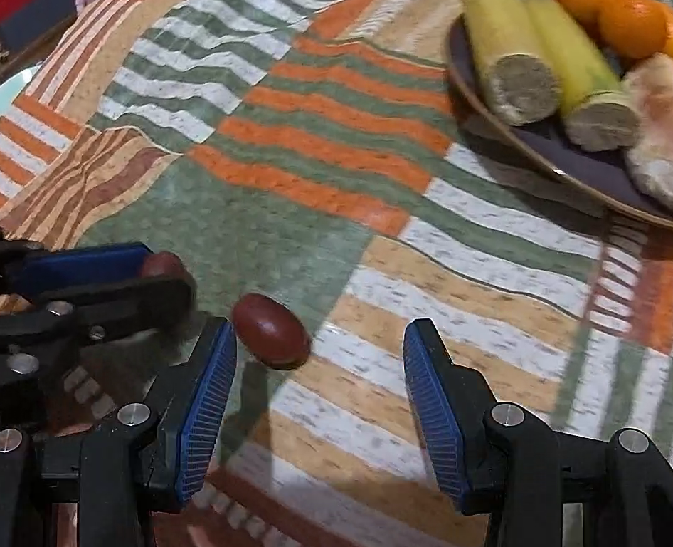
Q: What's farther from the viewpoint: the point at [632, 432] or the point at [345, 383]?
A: The point at [345, 383].
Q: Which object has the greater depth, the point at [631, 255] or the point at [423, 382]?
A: The point at [631, 255].
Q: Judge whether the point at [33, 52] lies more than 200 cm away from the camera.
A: No.
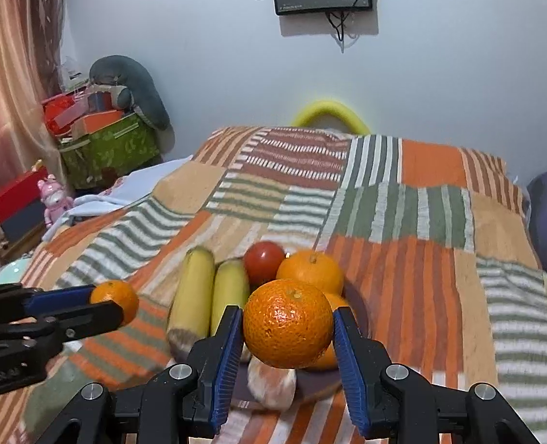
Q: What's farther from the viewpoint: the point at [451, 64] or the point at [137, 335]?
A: The point at [451, 64].
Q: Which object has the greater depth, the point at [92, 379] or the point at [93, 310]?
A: The point at [92, 379].
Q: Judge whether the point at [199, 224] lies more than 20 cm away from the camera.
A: Yes.
